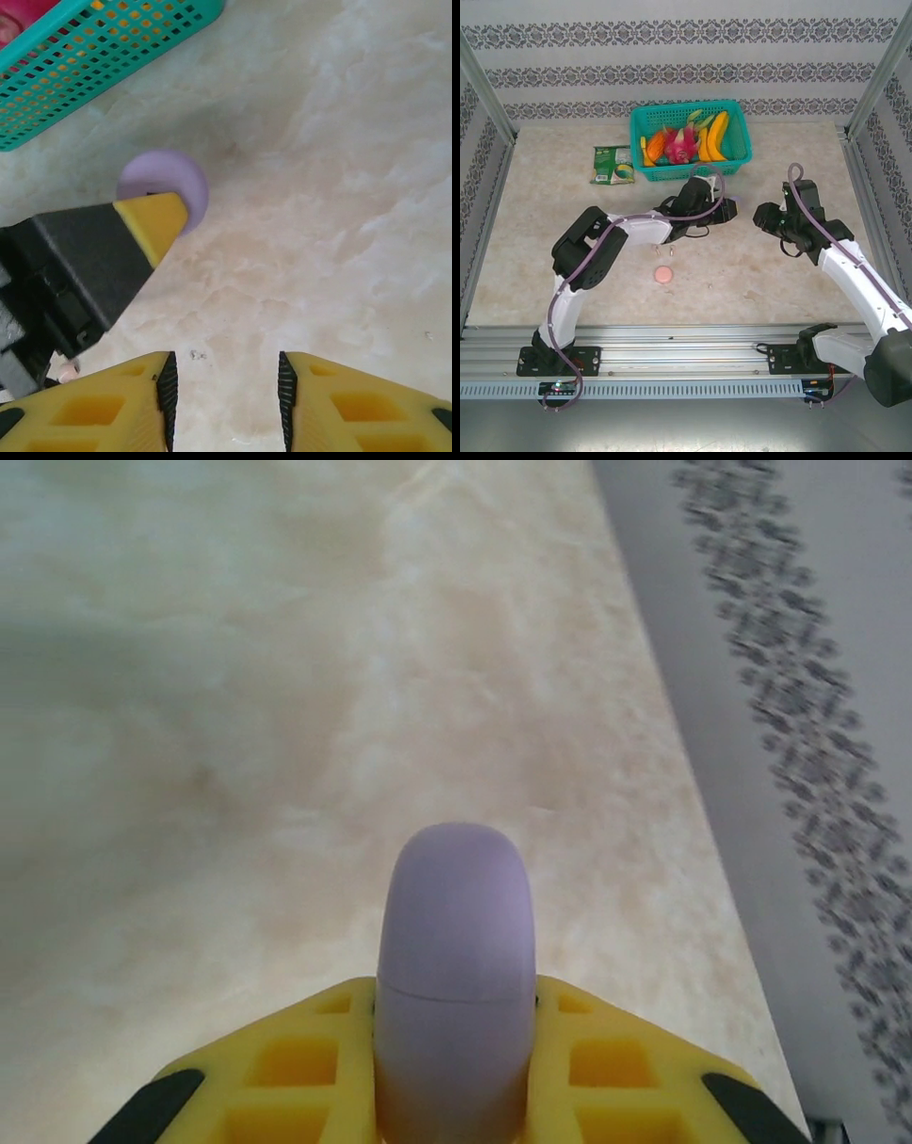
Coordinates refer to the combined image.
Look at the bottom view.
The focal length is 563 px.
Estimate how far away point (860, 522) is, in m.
0.408
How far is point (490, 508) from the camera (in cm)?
30.4
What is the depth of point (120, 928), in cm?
12.8
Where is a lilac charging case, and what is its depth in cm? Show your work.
Location: (454, 959)
Opposite edges: (376, 981), (534, 986)
Apparent size = √((534 − 376)² + (986 − 981)²) = 158 px
Physical size ≈ 1.9 cm
Depth = focal length × physical size / apparent size = 563 × 1.9 / 158 = 6.8 cm
